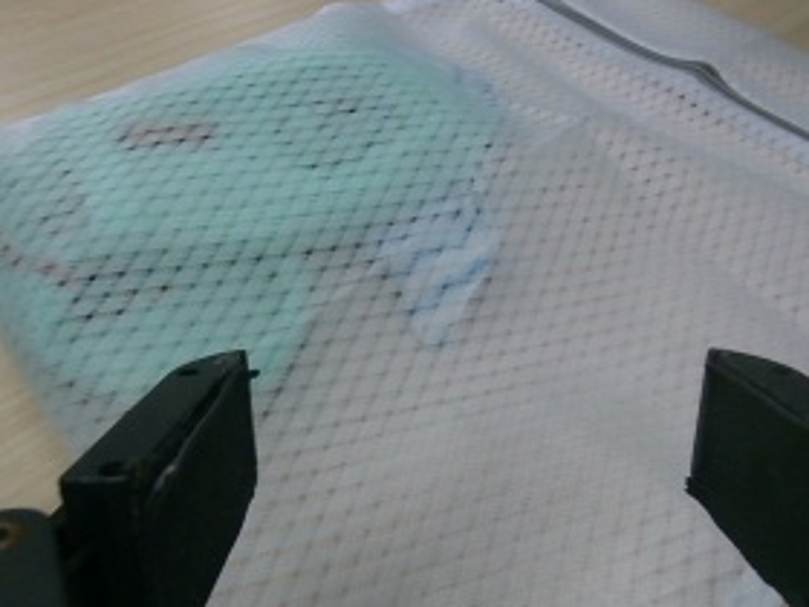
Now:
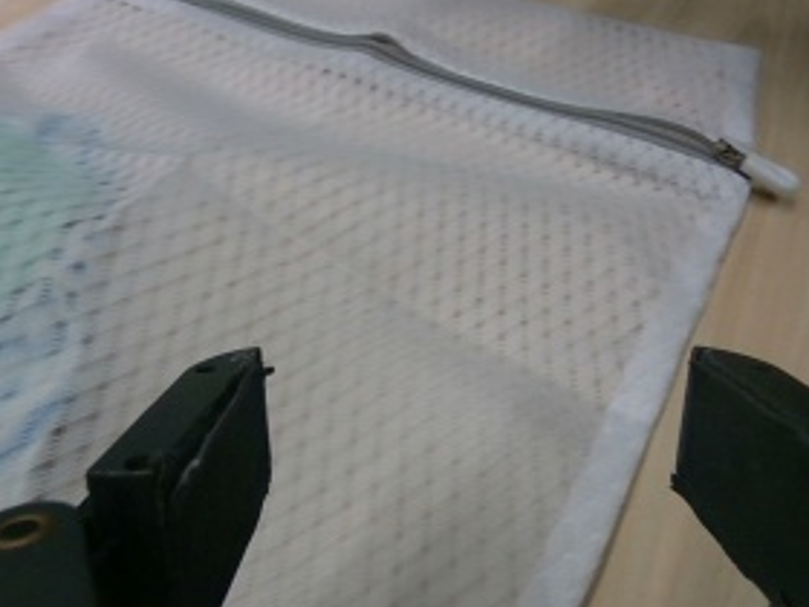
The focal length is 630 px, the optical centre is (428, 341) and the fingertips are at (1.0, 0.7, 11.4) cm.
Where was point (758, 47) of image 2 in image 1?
out of view
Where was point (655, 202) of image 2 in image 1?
out of view
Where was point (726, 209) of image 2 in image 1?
out of view
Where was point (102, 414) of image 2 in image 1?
[514, 278]
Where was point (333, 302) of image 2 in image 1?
[670, 250]
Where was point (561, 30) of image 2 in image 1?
out of view
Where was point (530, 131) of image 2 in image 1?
out of view
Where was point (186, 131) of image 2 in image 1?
[566, 101]
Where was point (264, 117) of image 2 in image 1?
[605, 105]
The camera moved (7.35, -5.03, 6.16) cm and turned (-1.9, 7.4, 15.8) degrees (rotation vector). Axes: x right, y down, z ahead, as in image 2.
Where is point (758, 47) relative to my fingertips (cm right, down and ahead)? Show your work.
Same point in image 1: out of view, so can't triangulate
Estimated depth ≈ 27.6 cm
Right of the camera ≈ 14.6 cm
Down from the camera ≈ -13.0 cm
From the fingertips = (right, down, depth) − fingertips = (14.6, -13.0, 27.6) − (1.0, 0.7, 11.4) = (13.6, -13.7, 16.2) cm
Would the fingertips close on that exact spot? no
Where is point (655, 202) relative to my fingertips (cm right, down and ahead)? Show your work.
Same point in image 1: out of view, so can't triangulate
Estimated depth ≈ 21.5 cm
Right of the camera = (x − centre x) × depth / focal length = (655 − 428) × 21.5 / 630 = 7.7 cm
Down from the camera = (y − centre y) × depth / focal length = (202 − 341) × 21.5 / 630 = -4.7 cm
From the fingertips = (right, down, depth) − fingertips = (7.7, -4.7, 21.5) − (1.0, 0.7, 11.4) = (6.7, -5.4, 10.1) cm
Would the fingertips close on that exact spot? no
